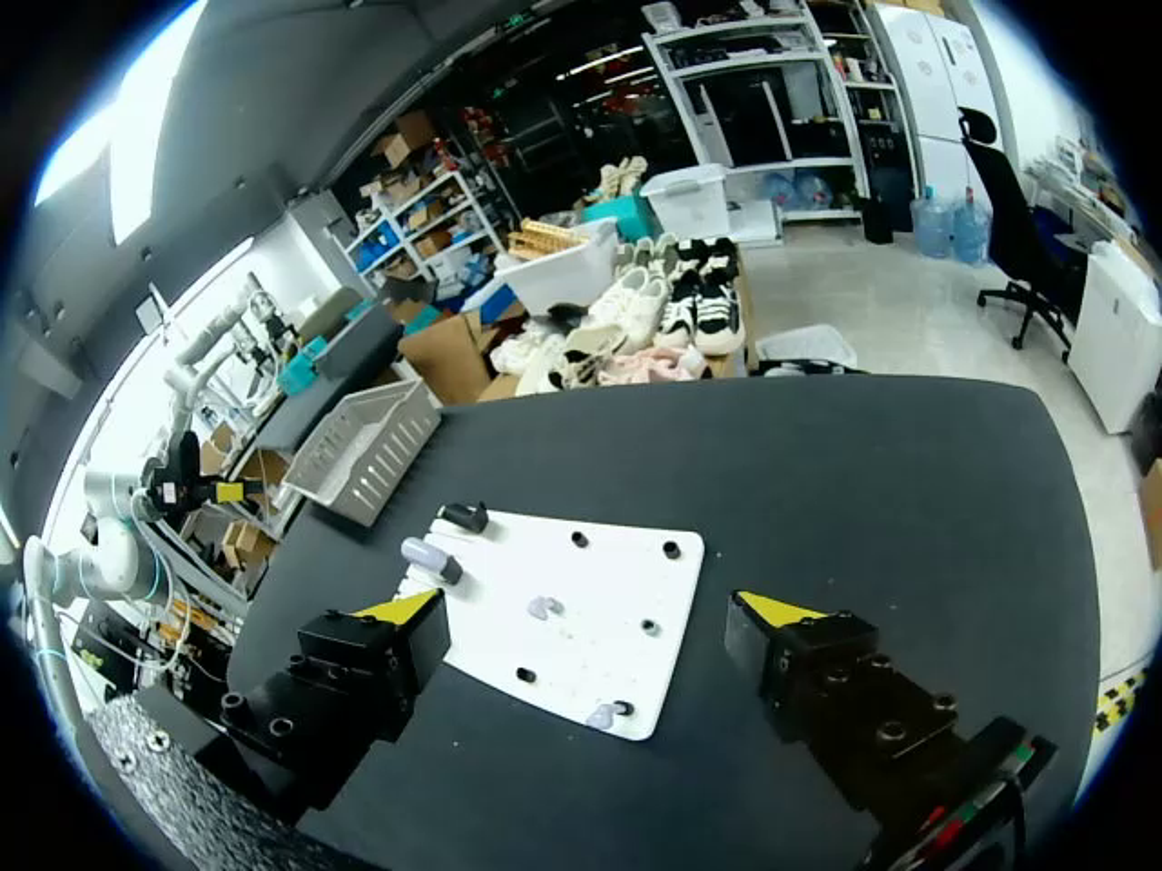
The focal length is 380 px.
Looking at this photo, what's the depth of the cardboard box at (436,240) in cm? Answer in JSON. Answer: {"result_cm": 326.2}
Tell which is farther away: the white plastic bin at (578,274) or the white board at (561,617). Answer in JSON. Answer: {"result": "white plastic bin"}
